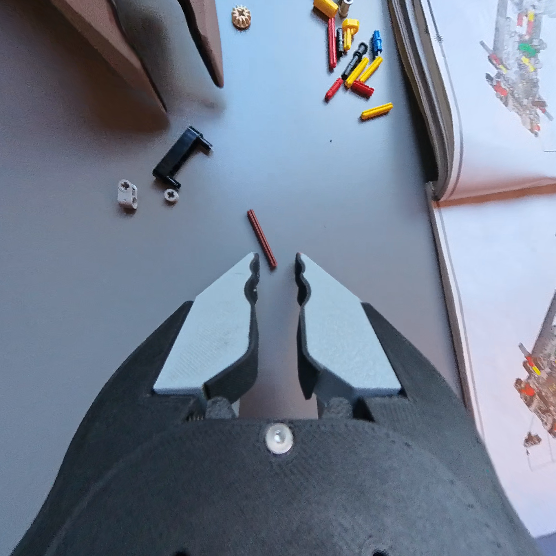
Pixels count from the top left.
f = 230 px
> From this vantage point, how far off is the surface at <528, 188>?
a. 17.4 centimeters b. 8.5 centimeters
a. 17.4 centimeters
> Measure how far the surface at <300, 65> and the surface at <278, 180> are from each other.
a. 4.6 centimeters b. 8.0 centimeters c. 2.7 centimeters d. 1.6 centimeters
b. 8.0 centimeters
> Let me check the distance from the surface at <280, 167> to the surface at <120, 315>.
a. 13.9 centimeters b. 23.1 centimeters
a. 13.9 centimeters
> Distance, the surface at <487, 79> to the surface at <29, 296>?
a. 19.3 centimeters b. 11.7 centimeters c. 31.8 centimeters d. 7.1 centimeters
c. 31.8 centimeters
